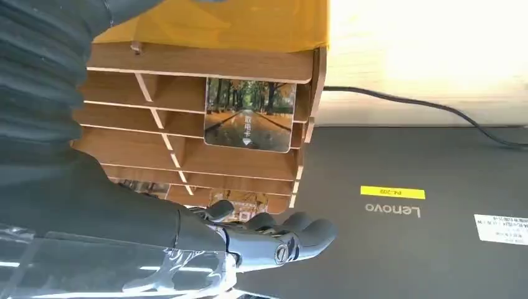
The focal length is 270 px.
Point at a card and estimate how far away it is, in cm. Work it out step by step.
Pixel: (249, 106)
Edges: (206, 110), (292, 118)
Apparent span = sqrt((292 - 206)^2 + (118 - 110)^2) = 86 px
Real span ≈ 5.2 cm
Depth = focal length * real span / apparent span = 270 * 5.2 / 86 = 16.3 cm
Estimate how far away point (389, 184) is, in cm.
31.7
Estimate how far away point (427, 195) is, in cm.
30.2
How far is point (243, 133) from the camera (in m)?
0.163
